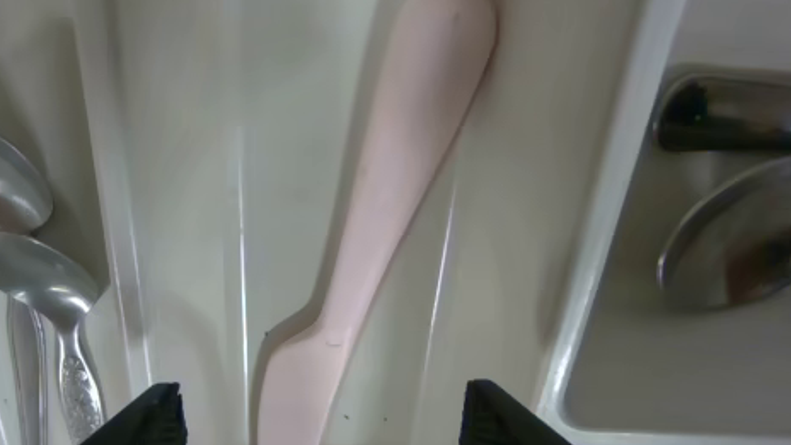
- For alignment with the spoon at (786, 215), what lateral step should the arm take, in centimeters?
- 10.5 cm to the right.
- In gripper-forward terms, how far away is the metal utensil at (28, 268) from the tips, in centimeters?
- 5.4 cm.
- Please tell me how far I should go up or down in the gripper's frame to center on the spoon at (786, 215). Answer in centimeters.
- 1.8 cm up.
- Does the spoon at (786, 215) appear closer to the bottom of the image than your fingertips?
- No.
